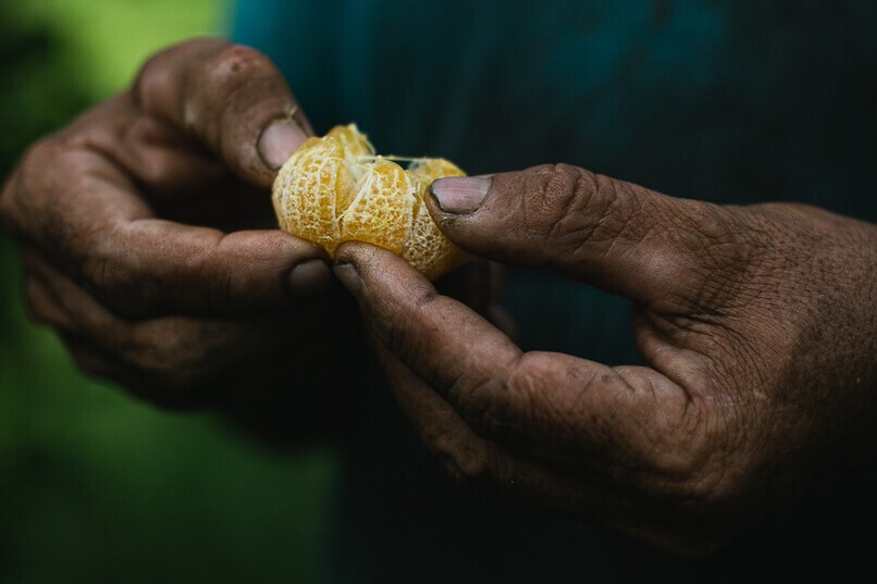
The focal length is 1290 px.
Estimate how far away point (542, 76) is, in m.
0.35
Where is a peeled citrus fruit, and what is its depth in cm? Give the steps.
Pixel: (365, 200)
Edge pixels: (281, 168), (466, 256)
Size in the image = sqrt((466 - 281)**2 + (256 - 168)**2) = 205 px
Actual size ~ 5.0 cm
Distance from the camera = focal length * actual size / size in the image = 1290 * 5.0 / 205 = 31.5 cm
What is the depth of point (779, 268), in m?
0.28
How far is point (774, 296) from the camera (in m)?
0.28
